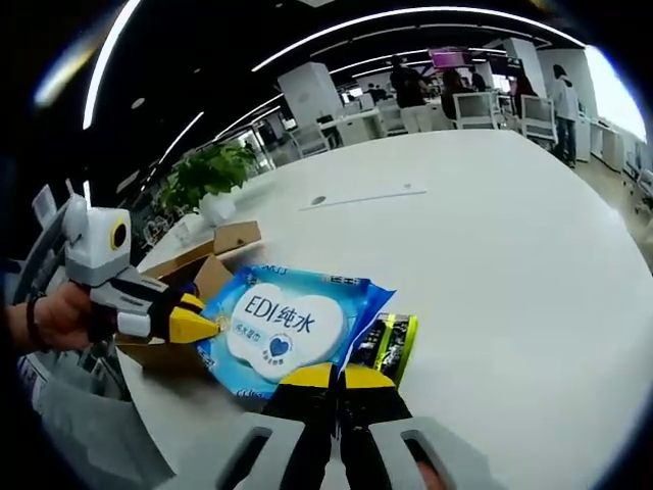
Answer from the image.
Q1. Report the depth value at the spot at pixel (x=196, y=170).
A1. 559 mm

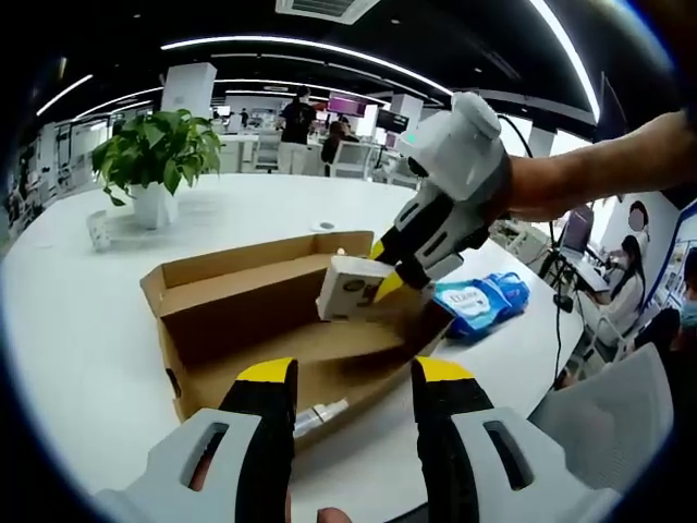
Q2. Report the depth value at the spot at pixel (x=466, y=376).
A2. 87 mm

